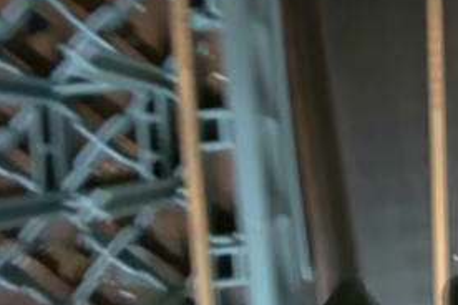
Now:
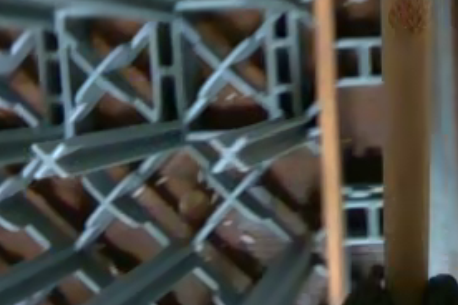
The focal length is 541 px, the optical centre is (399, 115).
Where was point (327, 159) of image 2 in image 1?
[194, 212]
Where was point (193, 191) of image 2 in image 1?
[72, 254]
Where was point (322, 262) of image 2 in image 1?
[194, 304]
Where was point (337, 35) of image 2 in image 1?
[199, 106]
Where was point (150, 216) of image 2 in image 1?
[29, 279]
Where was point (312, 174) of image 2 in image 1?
[183, 228]
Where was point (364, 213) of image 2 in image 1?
[230, 258]
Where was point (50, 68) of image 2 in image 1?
out of view
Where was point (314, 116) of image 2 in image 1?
[181, 177]
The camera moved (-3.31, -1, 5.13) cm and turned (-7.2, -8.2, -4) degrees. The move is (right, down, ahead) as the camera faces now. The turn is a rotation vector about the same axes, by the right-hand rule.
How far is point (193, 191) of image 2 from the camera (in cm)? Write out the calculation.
Match in image 1: (72, 254)
Lens distortion: small
With the camera's turn undone = (72, 254) rotated by (7.2, 8.2, 4) degrees = (170, 158)
Shift in y = 158 - 191 = -33 px
Pixels from centre = 158 - 115 = 43 px
Depth = (focal length * move down - pixels from centre * move ahead) / shift = (541 * (-1) - 43 * 5.13) / (-33) = (-541 - 220.59) / (-33) = -761.59 / (-33) = 23.1 cm
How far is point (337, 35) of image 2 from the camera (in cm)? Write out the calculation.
Match in image 1: (199, 106)
Lens distortion: small
With the camera's turn undone = (199, 106) rotated by (7.2, 8.2, 4) degrees = (285, 28)
Shift in x = 285 - 337 = -52 px
Pixels from centre = 285 - 399 = -114 px
Depth = (focal length * move right - pixels from centre * move ahead) / shift = (541 * (-3.31) - (-114) * 5.13) / (-52) = (-1790.71 - (-584.82)) / (-52) = -1205.89 / (-52) = 23.2 cm
